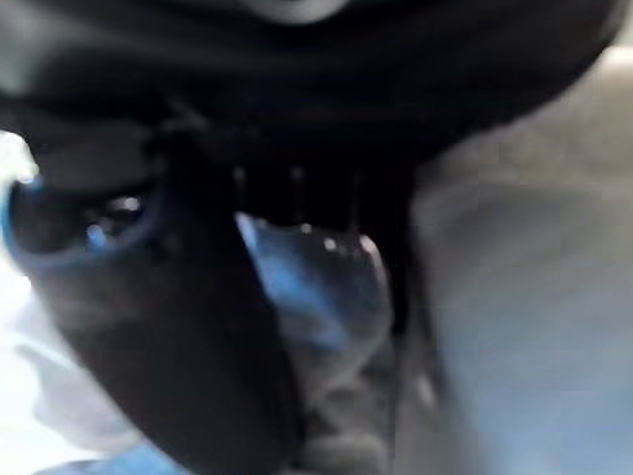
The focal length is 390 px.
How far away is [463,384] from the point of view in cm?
8.8

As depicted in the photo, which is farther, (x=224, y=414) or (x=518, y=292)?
(x=518, y=292)

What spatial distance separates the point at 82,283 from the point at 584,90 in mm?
119

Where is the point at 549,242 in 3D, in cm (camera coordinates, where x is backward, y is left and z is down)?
(-10.0, -5.9, 0.1)

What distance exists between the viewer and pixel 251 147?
6.1 cm

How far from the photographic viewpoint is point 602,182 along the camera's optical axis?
0.347 ft

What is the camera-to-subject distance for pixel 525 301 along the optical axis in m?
0.094

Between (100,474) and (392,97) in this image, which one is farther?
(100,474)

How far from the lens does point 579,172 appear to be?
0.350 feet

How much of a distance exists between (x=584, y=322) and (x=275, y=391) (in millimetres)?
72

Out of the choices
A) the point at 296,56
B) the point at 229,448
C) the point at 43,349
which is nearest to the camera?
the point at 296,56

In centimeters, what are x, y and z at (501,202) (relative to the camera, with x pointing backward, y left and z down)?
(-10.9, -5.1, -1.0)

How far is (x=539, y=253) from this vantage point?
0.099m

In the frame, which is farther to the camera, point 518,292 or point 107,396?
point 518,292

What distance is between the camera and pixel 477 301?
0.316ft

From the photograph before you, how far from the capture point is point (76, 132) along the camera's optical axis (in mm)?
51

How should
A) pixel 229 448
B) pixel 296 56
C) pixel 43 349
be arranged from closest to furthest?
pixel 296 56, pixel 229 448, pixel 43 349

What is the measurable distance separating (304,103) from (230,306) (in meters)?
0.032

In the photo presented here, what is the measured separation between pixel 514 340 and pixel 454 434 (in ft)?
0.085

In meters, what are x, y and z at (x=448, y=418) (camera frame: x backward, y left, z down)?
(-0.086, -0.030, 0.041)

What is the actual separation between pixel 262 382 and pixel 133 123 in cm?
4.6

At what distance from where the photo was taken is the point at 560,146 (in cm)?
10.5

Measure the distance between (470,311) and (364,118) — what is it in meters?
0.061
